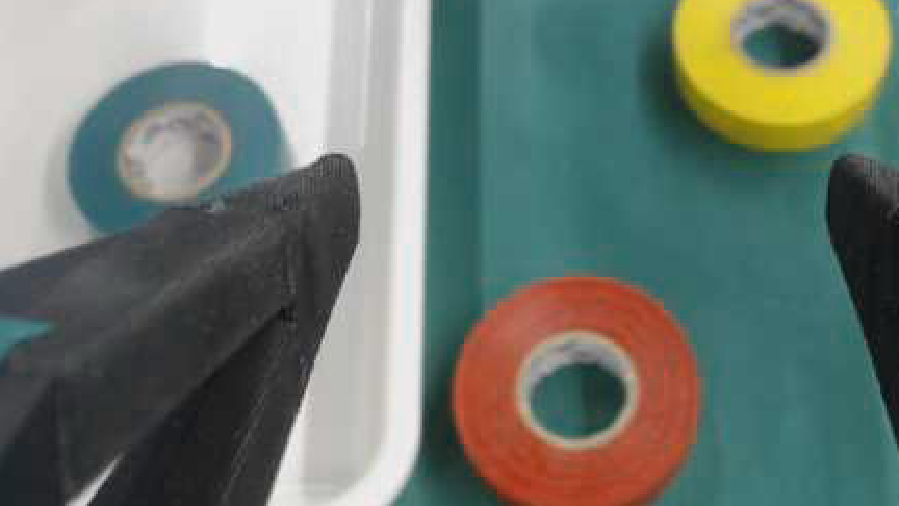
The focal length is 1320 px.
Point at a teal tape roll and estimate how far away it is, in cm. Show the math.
Pixel: (184, 134)
Endpoints: (70, 174), (269, 101)
Size in the image = √((269 - 70)² + (174 - 101)²) = 212 px
Real size ≈ 7.0 cm
Distance from the camera = focal length · real size / size in the image = 1320 · 7.0 / 212 = 43.6 cm
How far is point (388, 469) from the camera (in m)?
0.368
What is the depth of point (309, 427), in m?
0.416
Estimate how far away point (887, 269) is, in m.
0.143
